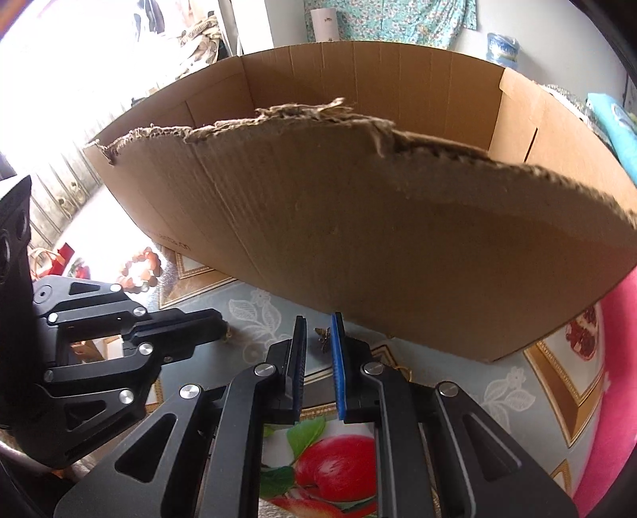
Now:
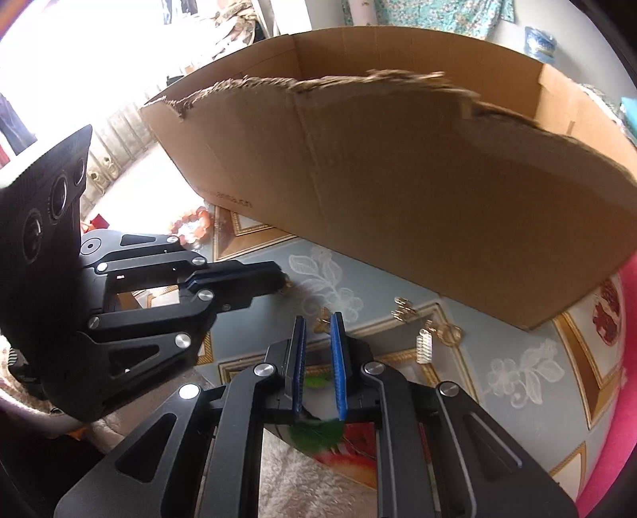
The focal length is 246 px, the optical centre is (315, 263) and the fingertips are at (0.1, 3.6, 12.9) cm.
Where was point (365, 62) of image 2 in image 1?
[310, 80]
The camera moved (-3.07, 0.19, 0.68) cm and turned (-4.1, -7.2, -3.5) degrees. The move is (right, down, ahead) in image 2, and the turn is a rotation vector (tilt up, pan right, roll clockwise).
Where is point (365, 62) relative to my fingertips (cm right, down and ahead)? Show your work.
Match in image 1: (310, 80)
Lens distortion: too large to triangulate
Estimated depth ≈ 19.1 cm
Right of the camera ≈ 5.3 cm
Down from the camera ≈ -21.4 cm
Offset = (right, down, depth) - fingertips = (5.3, -21.4, 19.1) - (0.1, 3.6, 12.9) = (5.2, -25.0, 6.2) cm
Is that point where the fingertips would close? no
